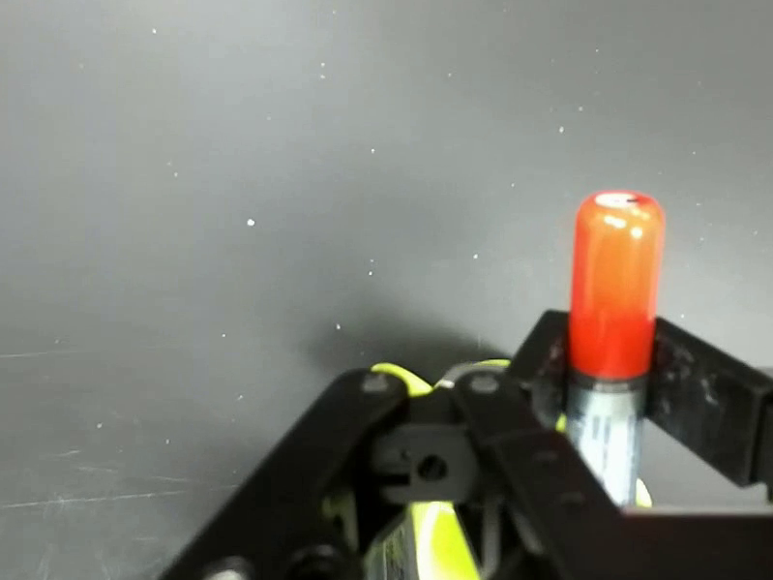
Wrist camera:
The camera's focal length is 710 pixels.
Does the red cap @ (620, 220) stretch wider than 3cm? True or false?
false

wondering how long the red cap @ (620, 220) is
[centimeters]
Roughly 4cm at its longest.

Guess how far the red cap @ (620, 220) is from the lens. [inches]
Roughly 5in from the viewpoint.

